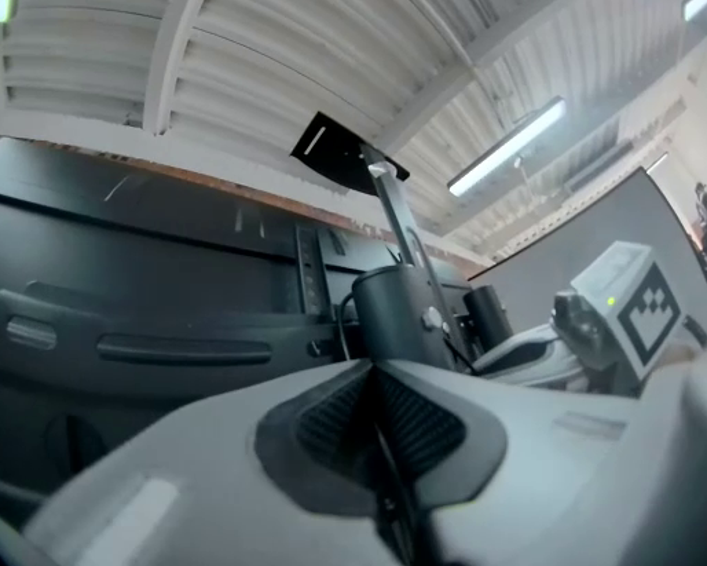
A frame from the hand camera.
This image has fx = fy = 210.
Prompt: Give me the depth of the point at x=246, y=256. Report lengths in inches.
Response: 8.4 in.

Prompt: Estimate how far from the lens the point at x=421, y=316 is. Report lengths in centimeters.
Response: 11.6 cm.

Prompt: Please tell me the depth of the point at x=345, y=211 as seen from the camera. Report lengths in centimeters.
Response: 152.4 cm.

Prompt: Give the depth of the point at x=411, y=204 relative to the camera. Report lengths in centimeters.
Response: 211.2 cm.

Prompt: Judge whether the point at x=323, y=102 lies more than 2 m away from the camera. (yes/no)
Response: No.

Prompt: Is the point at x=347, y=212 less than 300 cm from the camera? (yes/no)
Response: Yes.

